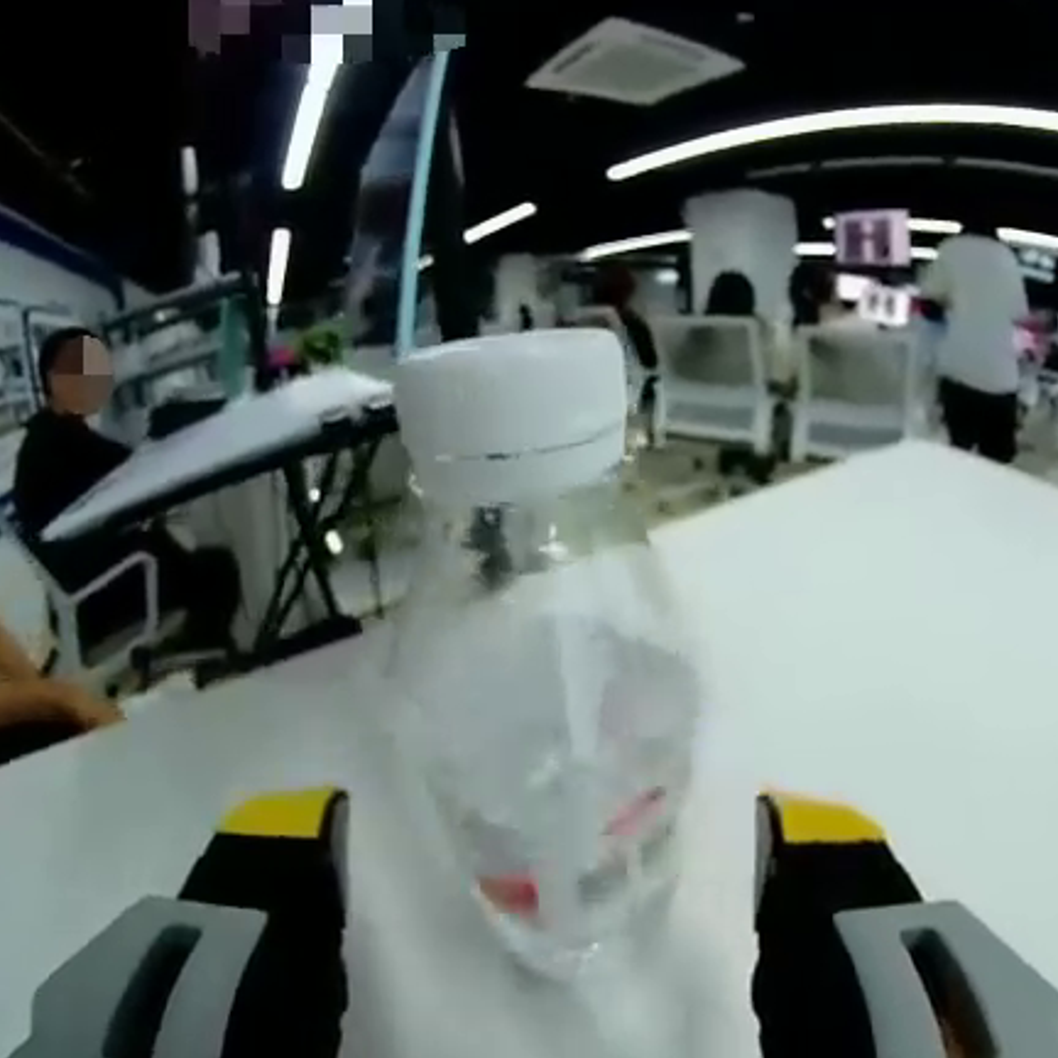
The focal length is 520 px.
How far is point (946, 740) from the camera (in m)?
0.19
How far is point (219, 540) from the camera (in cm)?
132.8
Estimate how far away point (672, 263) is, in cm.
433.5
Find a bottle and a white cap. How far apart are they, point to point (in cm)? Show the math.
Bottle: at (544, 682), depth ≈ 7.5 cm
White cap: at (515, 415), depth ≈ 6.3 cm
Difference across the image ≈ 3.6 cm
Depth difference = 7.5 − 6.3 = 1.2 cm
Straight-line distance = √(difference across the image² + depth difference²) = √(3.6² + 1.2²) = 3.8 cm
